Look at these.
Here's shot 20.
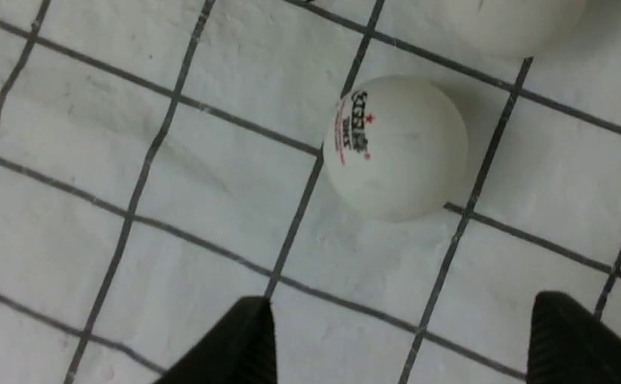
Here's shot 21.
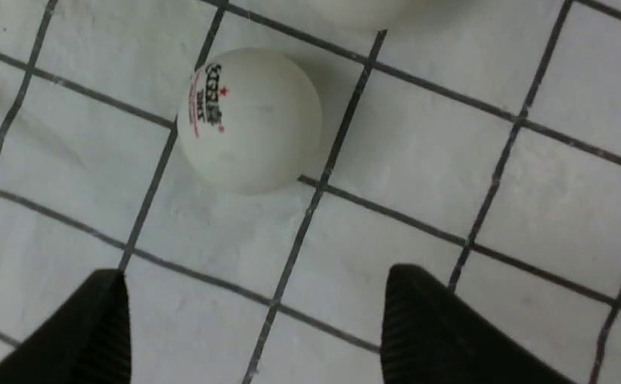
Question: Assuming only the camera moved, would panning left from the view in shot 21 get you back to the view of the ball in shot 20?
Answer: Yes

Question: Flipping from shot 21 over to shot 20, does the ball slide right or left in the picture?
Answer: Right

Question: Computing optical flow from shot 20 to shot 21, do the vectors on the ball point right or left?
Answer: Left

